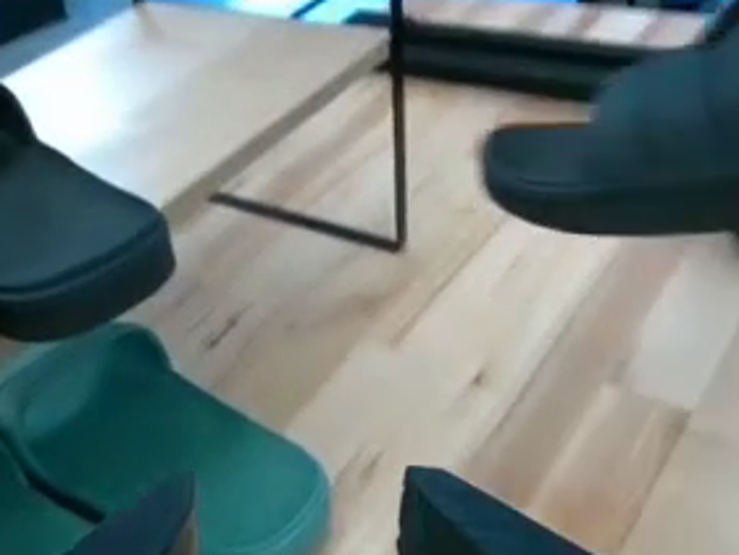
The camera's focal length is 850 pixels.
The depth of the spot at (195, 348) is 52cm.
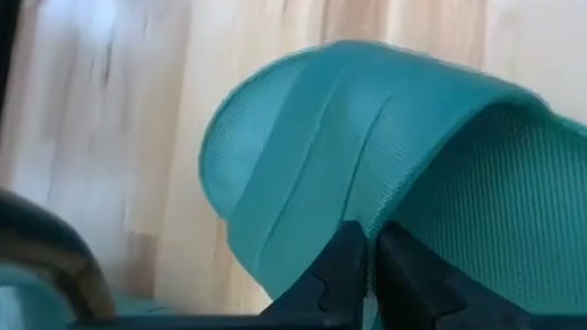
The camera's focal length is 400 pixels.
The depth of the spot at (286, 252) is 14cm.
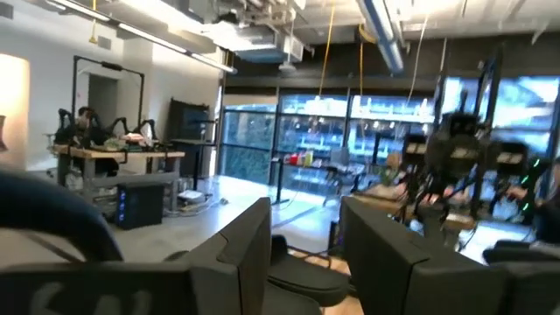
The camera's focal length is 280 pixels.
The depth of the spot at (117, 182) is 313cm.
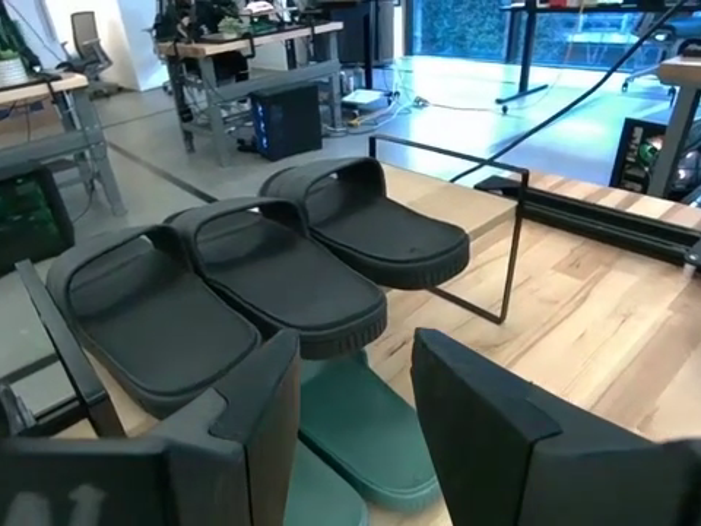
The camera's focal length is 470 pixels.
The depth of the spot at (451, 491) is 8cm.
